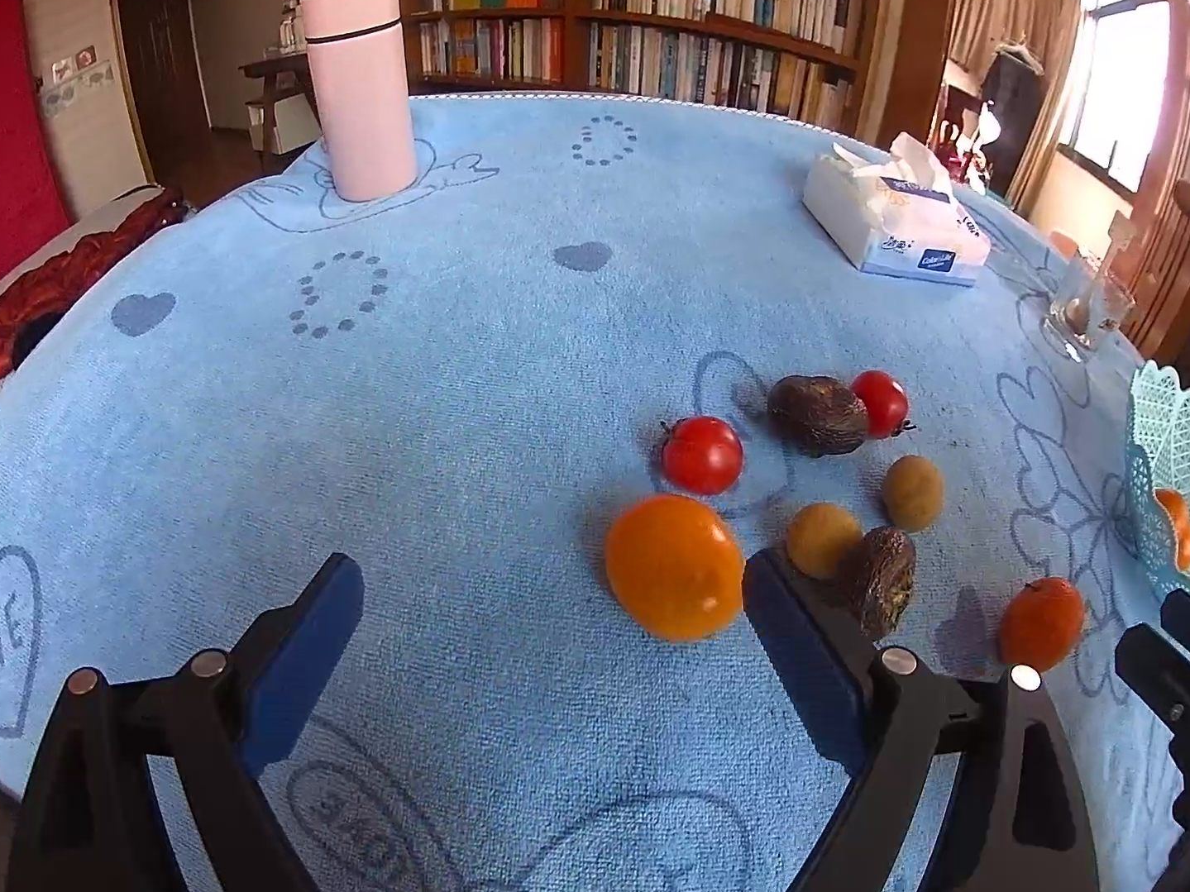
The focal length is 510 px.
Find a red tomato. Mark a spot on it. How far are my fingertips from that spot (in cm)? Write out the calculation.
Where the fingertips would meet: at (550, 547), depth ≈ 13.1 cm
Red tomato: at (701, 453), depth ≈ 16.0 cm
Forward = object depth - fingertip depth = 16.0 - 13.1 = 2.9 cm
Right of the fingertips ≈ 4.9 cm
Down from the fingertips ≈ -2.2 cm
Total distance = √(forward² + right² + down²) = √(2.9² + 4.9² + (-2.2)²) = 6.1 cm
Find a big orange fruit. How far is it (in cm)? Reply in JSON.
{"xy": [673, 557], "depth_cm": 12.6}
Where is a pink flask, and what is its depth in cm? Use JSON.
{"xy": [351, 24], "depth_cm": 21.9}
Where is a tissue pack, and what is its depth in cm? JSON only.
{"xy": [894, 218], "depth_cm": 24.4}
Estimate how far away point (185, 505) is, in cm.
14.6
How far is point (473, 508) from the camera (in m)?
0.164
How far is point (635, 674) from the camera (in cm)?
13.0
